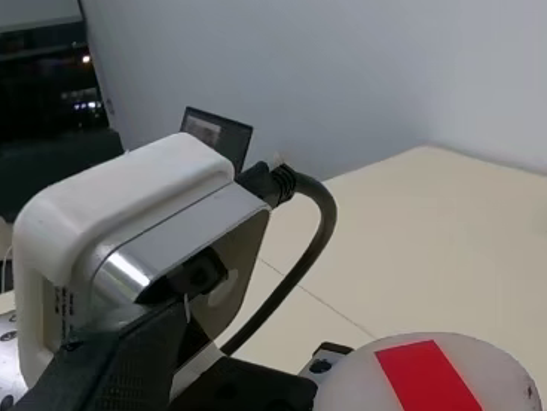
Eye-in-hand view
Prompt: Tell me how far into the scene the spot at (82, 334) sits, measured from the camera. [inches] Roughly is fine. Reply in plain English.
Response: The depth of the spot at (82, 334) is 3 inches.

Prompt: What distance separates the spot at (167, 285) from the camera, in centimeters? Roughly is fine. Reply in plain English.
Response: The distance from the camera to the spot at (167, 285) is 12 centimeters.

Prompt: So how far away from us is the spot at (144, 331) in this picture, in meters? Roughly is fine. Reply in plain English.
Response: The estimated depth of the spot at (144, 331) from the camera is 0.08 meters.

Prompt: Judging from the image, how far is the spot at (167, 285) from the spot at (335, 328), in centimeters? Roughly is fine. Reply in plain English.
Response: Going straight from the spot at (167, 285) to the spot at (335, 328) covers 38 centimeters.

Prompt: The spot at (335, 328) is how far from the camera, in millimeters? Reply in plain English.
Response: The spot at (335, 328) appears at a camera distance of 478 millimeters.

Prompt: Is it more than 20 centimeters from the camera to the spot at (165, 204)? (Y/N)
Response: N

